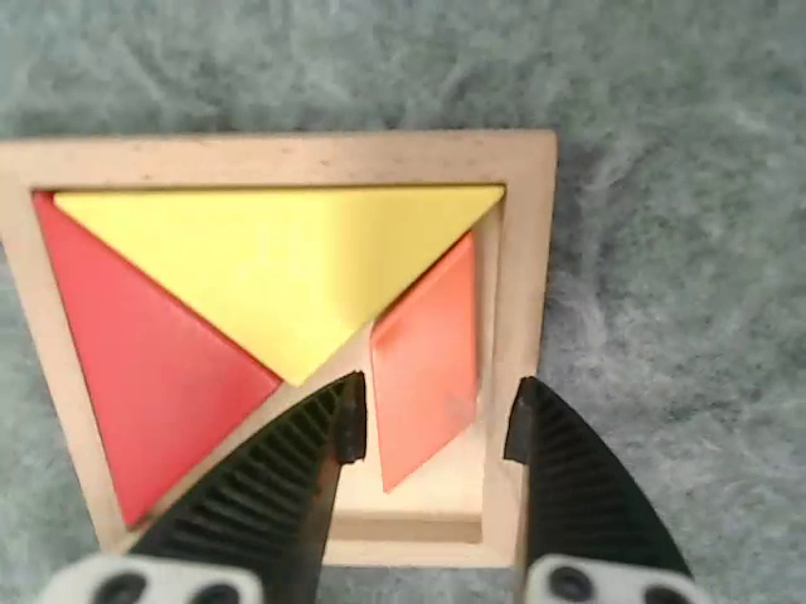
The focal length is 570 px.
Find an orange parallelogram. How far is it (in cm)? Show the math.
Pixel: (428, 346)
Endpoints: (372, 363), (475, 361)
Span in pixels = √((475 − 372)² + (363 − 361)²) = 103 px
Actual span ≈ 2.4 cm
Distance = focal length × actual span / span in pixels = 570 × 2.4 / 103 = 13.3 cm
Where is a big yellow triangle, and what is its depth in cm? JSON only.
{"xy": [278, 258], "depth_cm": 12.4}
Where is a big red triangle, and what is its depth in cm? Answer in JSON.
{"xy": [140, 379], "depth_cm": 13.6}
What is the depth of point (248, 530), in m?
0.09
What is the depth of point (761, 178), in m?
0.12
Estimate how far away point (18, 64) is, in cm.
11.7
